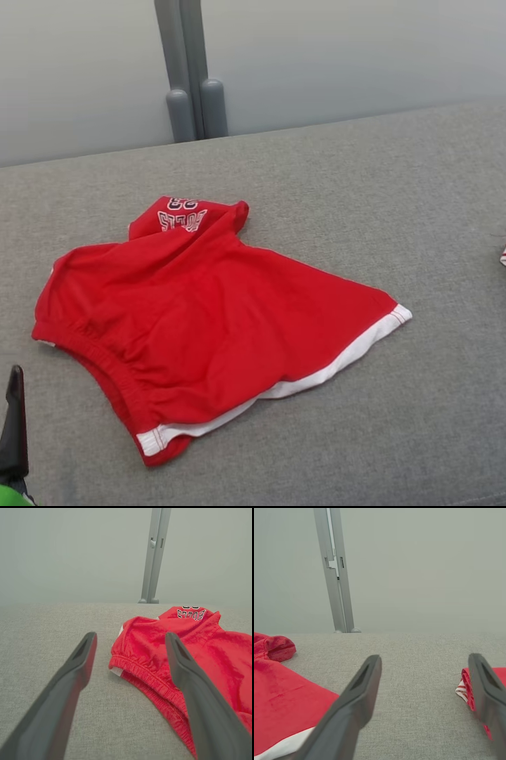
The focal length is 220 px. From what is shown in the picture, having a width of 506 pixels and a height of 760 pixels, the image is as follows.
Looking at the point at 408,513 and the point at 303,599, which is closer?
the point at 408,513

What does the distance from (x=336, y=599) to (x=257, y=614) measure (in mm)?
301

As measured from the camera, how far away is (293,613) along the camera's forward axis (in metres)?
0.877

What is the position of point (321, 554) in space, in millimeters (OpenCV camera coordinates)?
(-191, -265, 778)

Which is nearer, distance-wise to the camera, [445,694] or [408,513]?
[445,694]

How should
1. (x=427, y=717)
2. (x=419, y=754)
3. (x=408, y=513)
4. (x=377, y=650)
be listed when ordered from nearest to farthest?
(x=419, y=754) → (x=427, y=717) → (x=377, y=650) → (x=408, y=513)

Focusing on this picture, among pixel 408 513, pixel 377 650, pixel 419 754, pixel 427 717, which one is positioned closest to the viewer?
pixel 419 754

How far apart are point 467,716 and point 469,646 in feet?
0.670

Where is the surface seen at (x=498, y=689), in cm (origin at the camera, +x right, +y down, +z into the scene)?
(4.3, 2.1, 7.5)

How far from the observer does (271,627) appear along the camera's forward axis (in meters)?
0.908

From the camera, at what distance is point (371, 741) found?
24.9 centimetres

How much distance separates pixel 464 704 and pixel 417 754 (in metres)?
0.098

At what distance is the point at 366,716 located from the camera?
8.6cm

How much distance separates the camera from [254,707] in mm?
294

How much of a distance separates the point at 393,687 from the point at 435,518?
61.0 cm

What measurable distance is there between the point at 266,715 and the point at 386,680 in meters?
0.160

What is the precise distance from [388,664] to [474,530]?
589 millimetres

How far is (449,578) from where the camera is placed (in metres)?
0.774

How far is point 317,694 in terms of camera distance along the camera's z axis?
0.297 metres

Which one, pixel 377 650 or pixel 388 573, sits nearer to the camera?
pixel 377 650

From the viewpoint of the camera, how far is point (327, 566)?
0.796m

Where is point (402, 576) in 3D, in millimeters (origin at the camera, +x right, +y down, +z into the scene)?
(79, -206, 791)

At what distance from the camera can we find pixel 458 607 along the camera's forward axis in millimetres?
814
